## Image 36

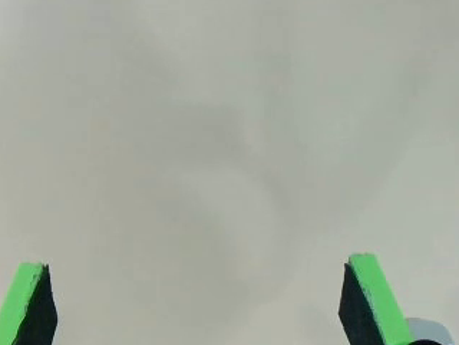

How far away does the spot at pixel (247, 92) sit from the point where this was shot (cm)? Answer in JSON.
{"answer_cm": 29.5}
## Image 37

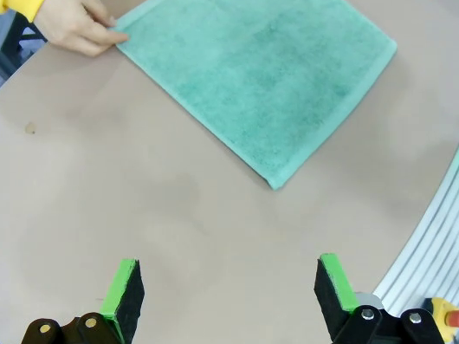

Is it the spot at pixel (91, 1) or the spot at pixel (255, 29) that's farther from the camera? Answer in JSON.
{"answer": "spot at pixel (255, 29)"}
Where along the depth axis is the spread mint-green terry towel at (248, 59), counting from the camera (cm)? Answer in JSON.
{"answer_cm": 42.2}
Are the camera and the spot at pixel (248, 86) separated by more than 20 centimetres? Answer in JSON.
{"answer": true}
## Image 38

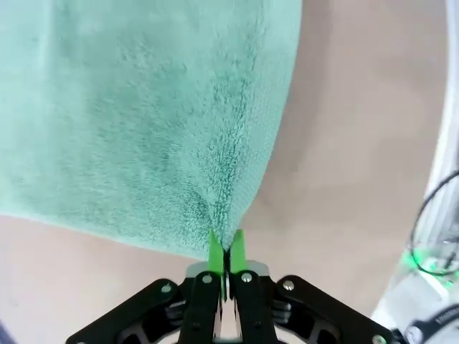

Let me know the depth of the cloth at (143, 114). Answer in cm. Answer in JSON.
{"answer_cm": 16.4}
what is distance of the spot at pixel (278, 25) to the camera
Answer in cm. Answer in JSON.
{"answer_cm": 14.3}
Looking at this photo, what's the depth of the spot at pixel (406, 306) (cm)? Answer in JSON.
{"answer_cm": 35.3}
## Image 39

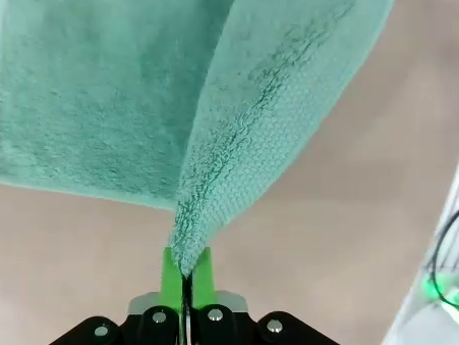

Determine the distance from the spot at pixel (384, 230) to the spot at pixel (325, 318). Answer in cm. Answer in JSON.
{"answer_cm": 10.1}
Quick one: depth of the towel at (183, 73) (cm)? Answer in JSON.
{"answer_cm": 24.5}
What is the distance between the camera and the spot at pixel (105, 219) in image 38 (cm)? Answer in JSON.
{"answer_cm": 18.7}
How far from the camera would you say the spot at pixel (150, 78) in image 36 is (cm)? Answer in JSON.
{"answer_cm": 29.4}
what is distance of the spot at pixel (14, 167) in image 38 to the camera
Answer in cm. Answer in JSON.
{"answer_cm": 17.3}
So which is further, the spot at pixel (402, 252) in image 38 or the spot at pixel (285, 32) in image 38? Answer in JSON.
{"answer": "spot at pixel (402, 252) in image 38"}
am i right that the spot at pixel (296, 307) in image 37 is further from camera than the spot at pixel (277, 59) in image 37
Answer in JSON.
{"answer": false}
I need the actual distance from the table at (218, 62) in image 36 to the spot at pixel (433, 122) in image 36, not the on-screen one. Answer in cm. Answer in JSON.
{"answer_cm": 13.4}
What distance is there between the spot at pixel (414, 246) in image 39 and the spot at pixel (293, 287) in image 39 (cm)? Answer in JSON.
{"answer_cm": 12.1}
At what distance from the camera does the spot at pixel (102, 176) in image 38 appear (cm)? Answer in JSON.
{"answer_cm": 17.6}
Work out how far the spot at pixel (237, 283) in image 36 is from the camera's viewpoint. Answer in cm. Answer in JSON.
{"answer_cm": 30.5}
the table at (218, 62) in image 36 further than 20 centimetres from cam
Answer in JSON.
{"answer": true}
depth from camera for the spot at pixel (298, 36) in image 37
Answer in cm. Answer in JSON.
{"answer_cm": 44.1}
